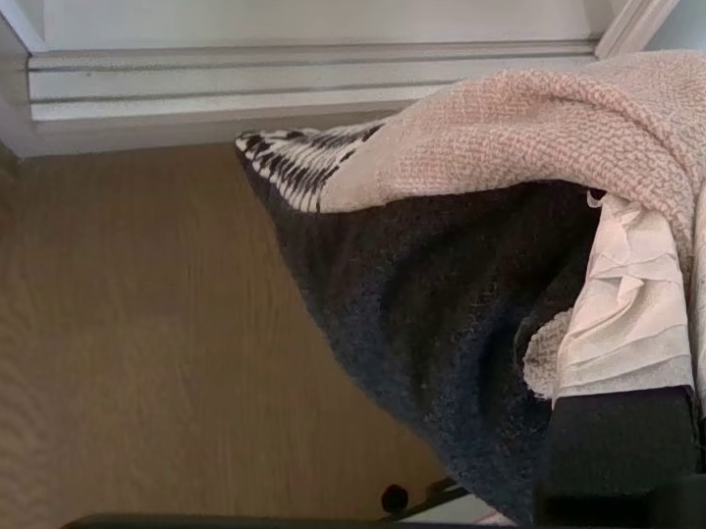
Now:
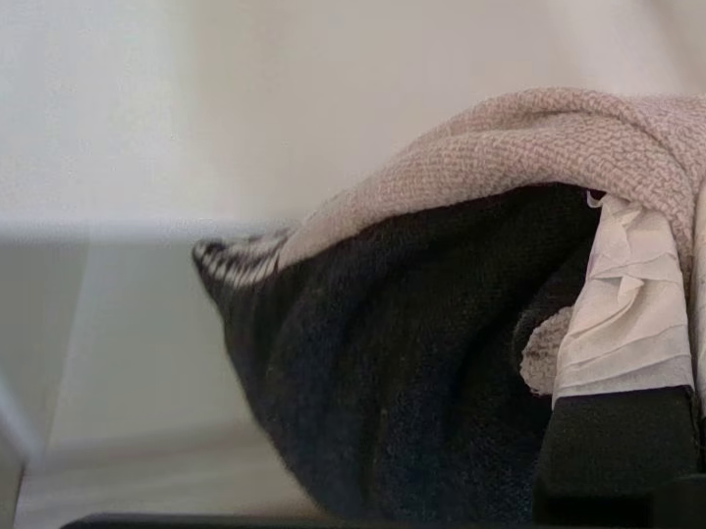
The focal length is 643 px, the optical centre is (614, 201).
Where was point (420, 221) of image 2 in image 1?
moved
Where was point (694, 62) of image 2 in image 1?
out of view
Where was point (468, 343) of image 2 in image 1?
moved
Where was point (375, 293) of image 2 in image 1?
moved
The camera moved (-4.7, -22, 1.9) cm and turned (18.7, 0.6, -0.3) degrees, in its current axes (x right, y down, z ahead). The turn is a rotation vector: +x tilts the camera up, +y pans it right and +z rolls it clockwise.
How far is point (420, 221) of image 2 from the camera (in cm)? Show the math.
Match in image 1: it moved, so can't triangulate
Estimated depth ≈ 13.0 cm
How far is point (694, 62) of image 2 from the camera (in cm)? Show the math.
Match in image 1: out of view, so can't triangulate
Estimated depth ≈ 90.4 cm
